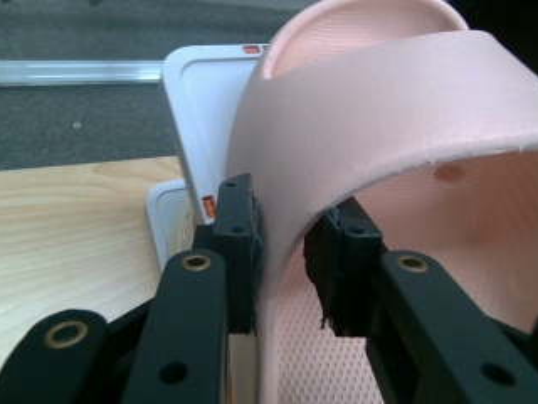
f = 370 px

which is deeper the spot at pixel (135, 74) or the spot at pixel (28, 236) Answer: the spot at pixel (135, 74)
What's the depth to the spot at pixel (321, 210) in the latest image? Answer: about 8.8 cm
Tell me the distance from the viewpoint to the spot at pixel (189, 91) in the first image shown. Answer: about 17.7 cm
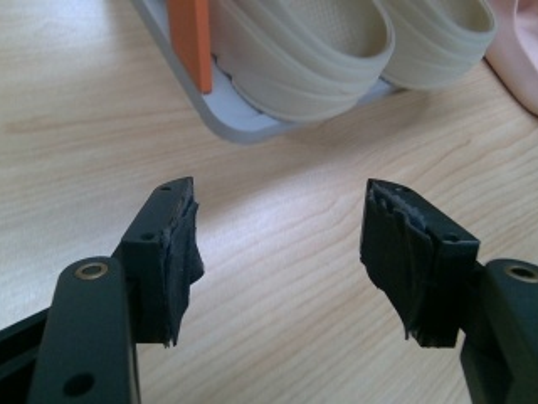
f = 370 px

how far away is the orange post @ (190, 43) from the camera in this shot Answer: about 18.9 cm
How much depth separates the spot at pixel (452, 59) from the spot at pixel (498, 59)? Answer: about 12.4 cm
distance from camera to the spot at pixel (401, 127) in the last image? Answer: about 27.8 cm
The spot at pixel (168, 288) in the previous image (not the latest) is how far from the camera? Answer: about 6.5 cm
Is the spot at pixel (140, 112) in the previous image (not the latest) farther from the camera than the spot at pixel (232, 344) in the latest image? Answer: yes
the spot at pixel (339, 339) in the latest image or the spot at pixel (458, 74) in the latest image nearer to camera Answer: the spot at pixel (339, 339) in the latest image
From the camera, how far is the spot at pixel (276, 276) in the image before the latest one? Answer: about 9.2 cm
